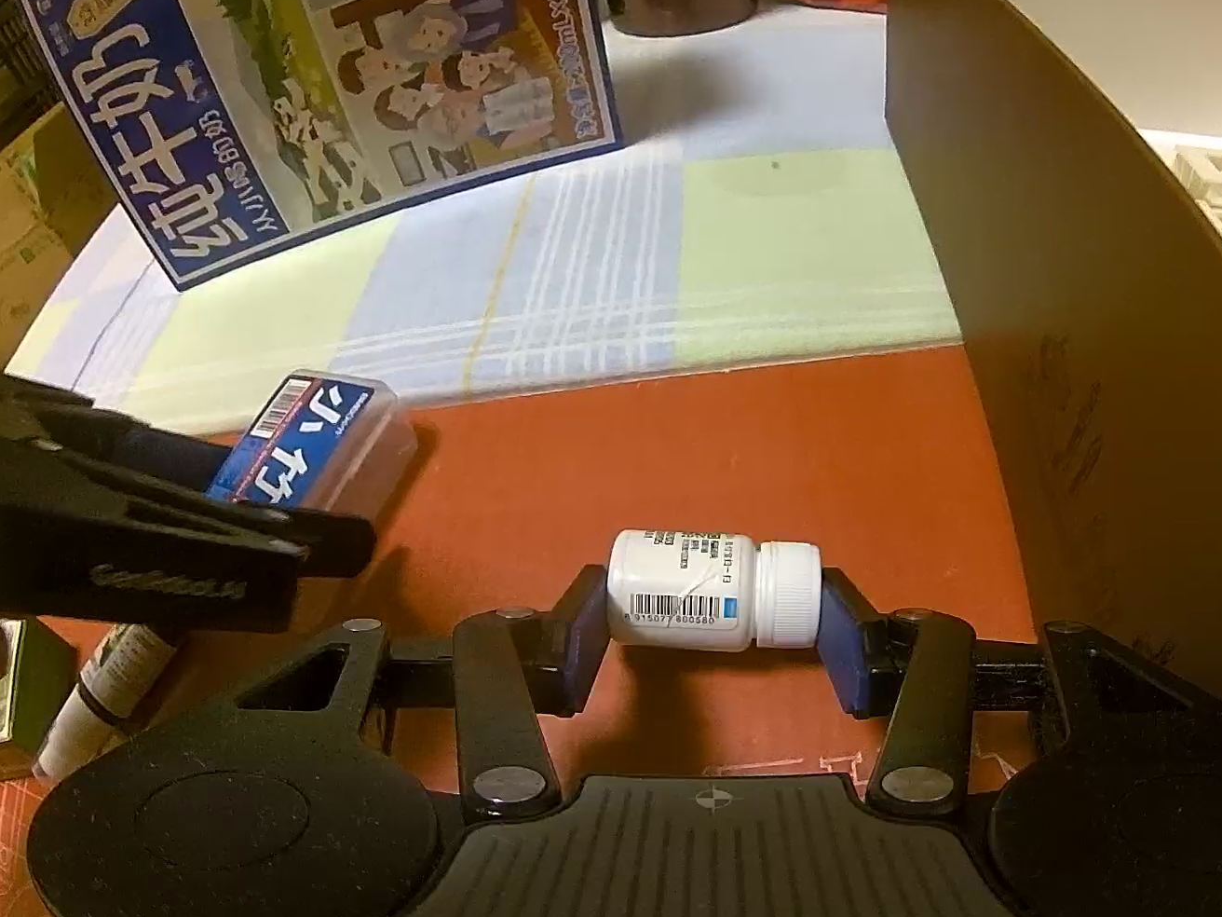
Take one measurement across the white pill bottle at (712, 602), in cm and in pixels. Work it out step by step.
Real span ≈ 2.3 cm
Opposite edges: (710, 649), (717, 534)
Apparent span = √((717 − 710)² + (649 − 534)²) = 115 px
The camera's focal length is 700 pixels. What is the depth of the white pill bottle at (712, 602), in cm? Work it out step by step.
Depth = focal length × real span ÷ apparent span = 700 × 2.3 ÷ 115 = 14.0 cm
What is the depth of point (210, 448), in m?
0.19
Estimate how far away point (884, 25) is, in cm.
41.8
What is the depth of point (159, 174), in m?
0.26
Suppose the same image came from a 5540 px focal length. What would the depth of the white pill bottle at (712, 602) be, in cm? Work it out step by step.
Depth = focal length × real span ÷ apparent span = 5540 × 2.3 ÷ 115 = 110.8 cm
